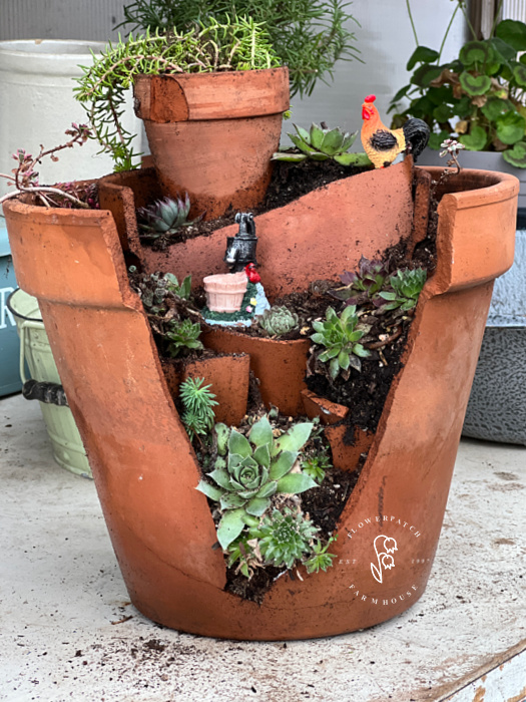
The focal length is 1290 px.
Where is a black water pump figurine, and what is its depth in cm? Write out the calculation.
Location: (241, 244)
Endpoints: (235, 272), (248, 213)
Size in pixels = √((248 − 235)² + (272 − 213)²) = 60 px
Real size ≈ 3.7 cm
Distance from the camera = focal length × real size / size in pixels = 1290 × 3.7 / 60 = 79.5 cm
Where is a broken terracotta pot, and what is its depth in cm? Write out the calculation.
Location: (164, 449)
Endpoints: (96, 473), (509, 265)
Size in pixels = √((509 − 96)² + (473 − 265)²) = 462 px
Real size ≈ 27.7 cm
Distance from the camera = focal length × real size / size in pixels = 1290 × 27.7 / 462 = 77.3 cm
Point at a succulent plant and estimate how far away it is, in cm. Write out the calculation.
Location: (254, 474)
Endpoints: (217, 539), (304, 422)
Size in pixels = √((304 − 217)² + (539 − 422)²) = 146 px
Real size ≈ 8.5 cm
Distance from the camera = focal length × real size / size in pixels = 1290 × 8.5 / 146 = 75.1 cm
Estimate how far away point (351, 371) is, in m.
0.782
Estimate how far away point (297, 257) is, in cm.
82.0
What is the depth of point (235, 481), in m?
0.754
